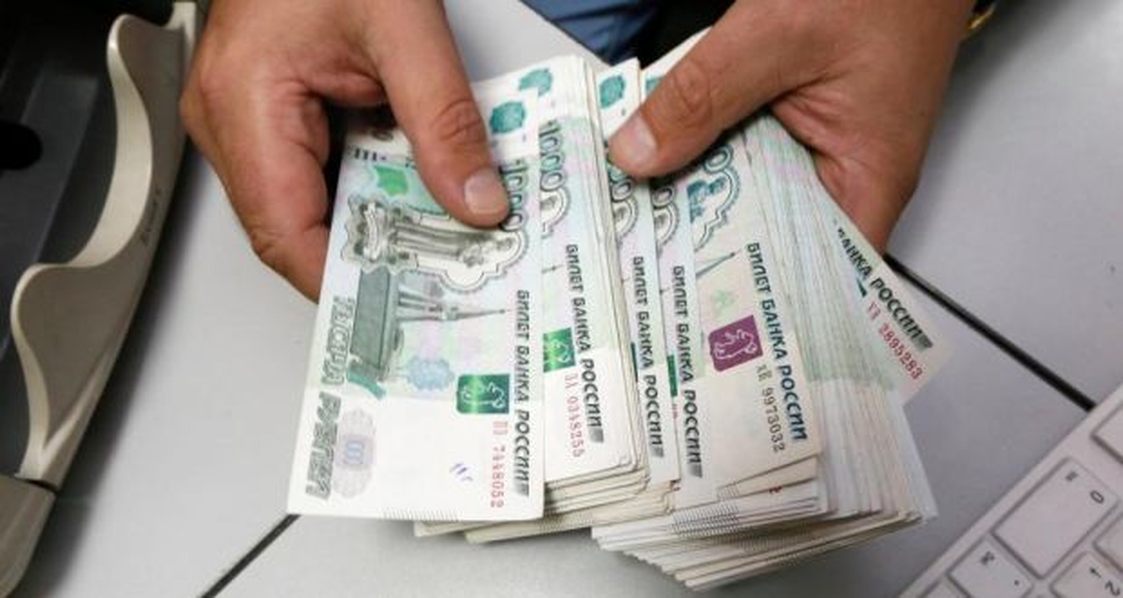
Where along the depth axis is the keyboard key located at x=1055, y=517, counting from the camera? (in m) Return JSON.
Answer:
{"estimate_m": 0.255}
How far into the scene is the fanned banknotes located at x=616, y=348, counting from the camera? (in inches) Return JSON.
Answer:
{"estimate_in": 10.0}
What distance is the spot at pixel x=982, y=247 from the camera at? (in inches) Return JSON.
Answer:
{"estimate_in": 11.7}
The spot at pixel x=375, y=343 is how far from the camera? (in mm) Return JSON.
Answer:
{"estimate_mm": 262}
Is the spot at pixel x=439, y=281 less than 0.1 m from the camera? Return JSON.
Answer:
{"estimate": false}
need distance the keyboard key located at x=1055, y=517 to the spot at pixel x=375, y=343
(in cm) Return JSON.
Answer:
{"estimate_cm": 19.6}
